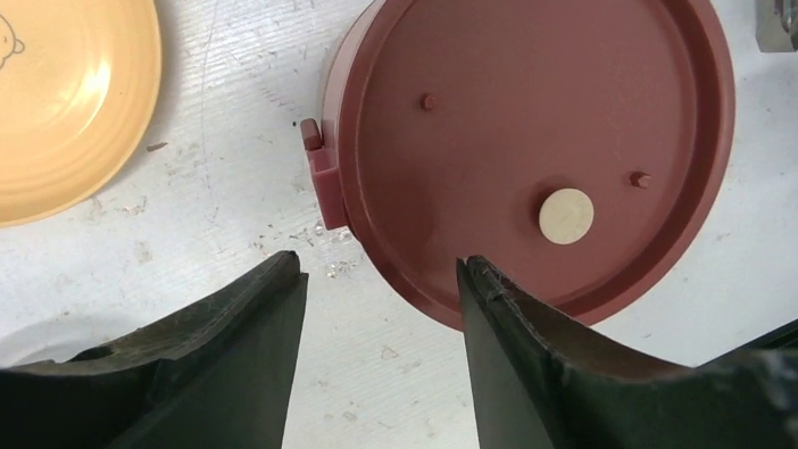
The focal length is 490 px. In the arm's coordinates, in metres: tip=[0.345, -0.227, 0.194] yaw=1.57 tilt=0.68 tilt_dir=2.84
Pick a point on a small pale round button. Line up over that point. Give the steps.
Small pale round button: at (566, 213)
Going straight down, the gripper lands at: (371, 244)
Error right in the image ≈ 0.071 m
Error up in the image ≈ 0.007 m
Image right, in the arm's axes = (cos(yaw), sin(yaw)) = (cos(1.57), sin(1.57)) = (0.001, 1.000)
Image up, in the arm's axes = (-sin(yaw), cos(yaw)) = (-1.000, 0.001)
Move = error right × image right + error up × image up = 0.071 × (0.001, 1.000) + 0.007 × (-1.000, 0.001) = (-0.007, 0.071) m
Target = tip + move = (0.345, -0.227) + (-0.007, 0.071) = (0.338, -0.156) m
Length of the move = √((-0.007)² + 0.071²) = 0.071 m
Lined up before moving (within 0.02 m)? 0.071 ≥ 0.02, so no
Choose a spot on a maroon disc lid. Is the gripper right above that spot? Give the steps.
Maroon disc lid: at (540, 81)
Going straight down, the gripper lands at: (371, 244)
Error right in the image ≈ 0.060 m
Error up in the image ≈ 0.053 m
Image right, in the arm's axes = (cos(yaw), sin(yaw)) = (cos(1.57), sin(1.57)) = (0.001, 1.000)
Image up, in the arm's axes = (-sin(yaw), cos(yaw)) = (-1.000, 0.001)
Move = error right × image right + error up × image up = 0.060 × (0.001, 1.000) + 0.053 × (-1.000, 0.001) = (-0.053, 0.060) m
Target = tip + move = (0.345, -0.227) + (-0.053, 0.060) = (0.292, -0.167) m
Length of the move = √((-0.053)² + 0.060²) = 0.080 m
Lined up (within 0.02 m)? 0.080 ≥ 0.02, so no
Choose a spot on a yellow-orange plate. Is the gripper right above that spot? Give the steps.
Yellow-orange plate: at (41, 31)
Going straight down, the gripper lands at: (371, 244)
Error right in the image ≈ -0.154 m
Error up in the image ≈ 0.082 m
Image right, in the arm's axes = (cos(yaw), sin(yaw)) = (cos(1.57), sin(1.57)) = (0.001, 1.000)
Image up, in the arm's axes = (-sin(yaw), cos(yaw)) = (-1.000, 0.001)
Move = error right × image right + error up × image up = -0.154 × (0.001, 1.000) + 0.082 × (-1.000, 0.001) = (-0.082, -0.154) m
Target = tip + move = (0.345, -0.227) + (-0.082, -0.154) = (0.263, -0.381) m
Length of the move = √((-0.082)² + (-0.154)²) = 0.174 m
Lined up (within 0.02 m)? 0.174 ≥ 0.02, so no
